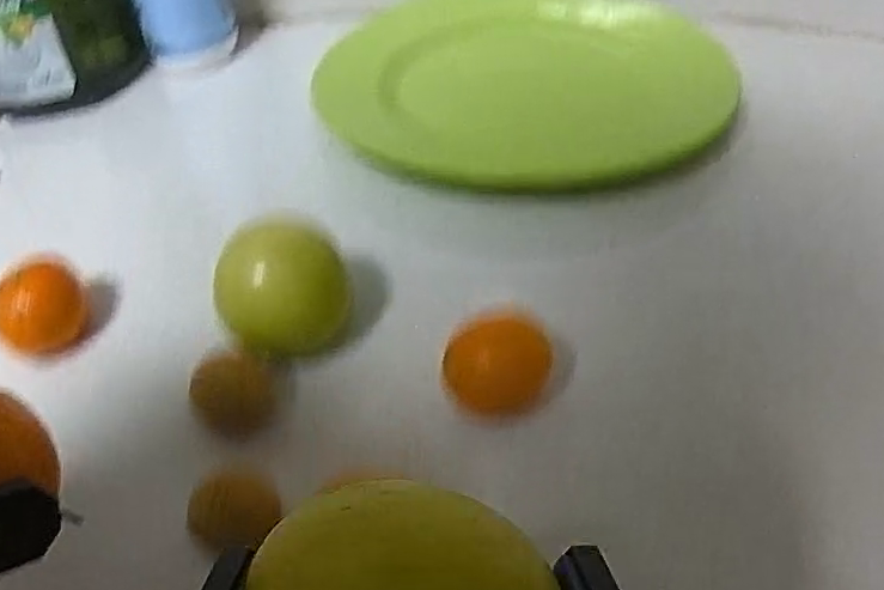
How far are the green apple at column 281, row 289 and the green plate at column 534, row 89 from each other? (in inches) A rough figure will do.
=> 8 in.
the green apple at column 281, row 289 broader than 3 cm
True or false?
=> True.
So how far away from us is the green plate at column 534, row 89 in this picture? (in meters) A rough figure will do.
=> 0.36 m.
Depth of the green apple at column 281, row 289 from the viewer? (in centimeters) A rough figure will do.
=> 24 cm.
